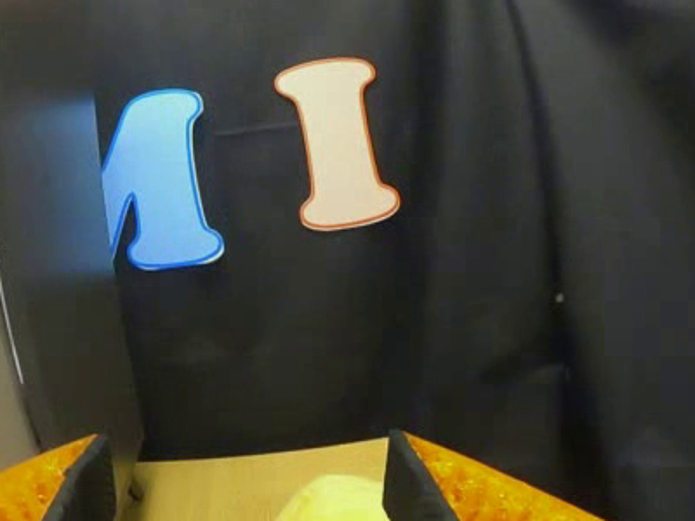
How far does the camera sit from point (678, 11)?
635mm

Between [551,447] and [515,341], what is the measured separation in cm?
24.0

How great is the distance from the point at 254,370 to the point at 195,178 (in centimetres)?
37.8

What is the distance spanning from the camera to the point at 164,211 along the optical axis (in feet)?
2.755

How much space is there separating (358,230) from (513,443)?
0.537m

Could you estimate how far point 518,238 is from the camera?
3.098 ft

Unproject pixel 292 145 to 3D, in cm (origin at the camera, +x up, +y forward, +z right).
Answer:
(21.4, 89.9, -8.7)

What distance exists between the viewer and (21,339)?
1.165 feet

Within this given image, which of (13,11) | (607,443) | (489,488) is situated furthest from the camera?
(607,443)

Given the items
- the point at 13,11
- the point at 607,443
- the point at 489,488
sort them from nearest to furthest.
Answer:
the point at 489,488
the point at 13,11
the point at 607,443

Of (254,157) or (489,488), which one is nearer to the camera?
(489,488)

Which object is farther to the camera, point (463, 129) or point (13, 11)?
point (463, 129)

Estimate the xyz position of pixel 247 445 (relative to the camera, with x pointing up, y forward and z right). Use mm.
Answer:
(-377, 941, -166)

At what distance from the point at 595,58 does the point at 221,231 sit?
2.271 feet

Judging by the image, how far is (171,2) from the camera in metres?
0.839

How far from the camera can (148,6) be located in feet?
2.721

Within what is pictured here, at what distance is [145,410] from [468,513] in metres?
0.887

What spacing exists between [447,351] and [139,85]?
0.748 meters

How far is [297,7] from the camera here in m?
0.892

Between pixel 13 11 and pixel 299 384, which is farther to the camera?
pixel 299 384

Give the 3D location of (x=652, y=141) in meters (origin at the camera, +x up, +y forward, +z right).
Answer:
(0.187, 0.742, 0.467)

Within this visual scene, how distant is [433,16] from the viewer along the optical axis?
948mm

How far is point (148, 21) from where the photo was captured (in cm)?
83.0
